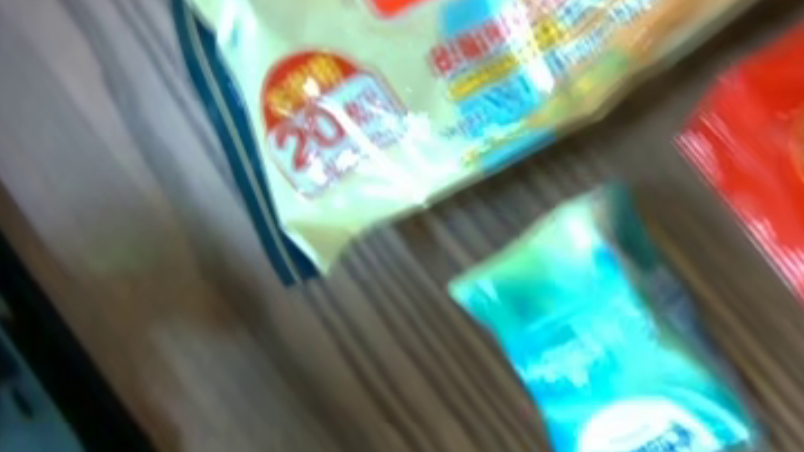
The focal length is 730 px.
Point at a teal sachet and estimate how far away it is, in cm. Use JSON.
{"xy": [621, 388], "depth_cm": 17.7}
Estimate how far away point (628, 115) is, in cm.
19.7
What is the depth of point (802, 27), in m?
0.160
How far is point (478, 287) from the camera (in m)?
0.189
